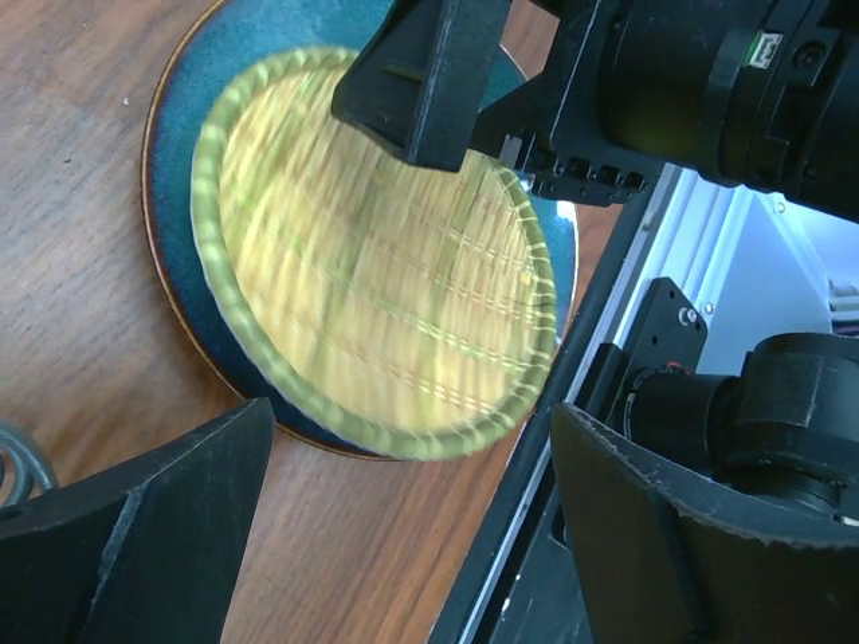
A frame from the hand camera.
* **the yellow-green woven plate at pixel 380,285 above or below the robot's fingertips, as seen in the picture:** above
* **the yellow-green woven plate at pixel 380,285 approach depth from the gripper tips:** 86 mm
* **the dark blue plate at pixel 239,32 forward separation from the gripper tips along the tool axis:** 127 mm
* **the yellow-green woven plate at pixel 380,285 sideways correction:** left: 16 mm
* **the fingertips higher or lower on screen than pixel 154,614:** higher
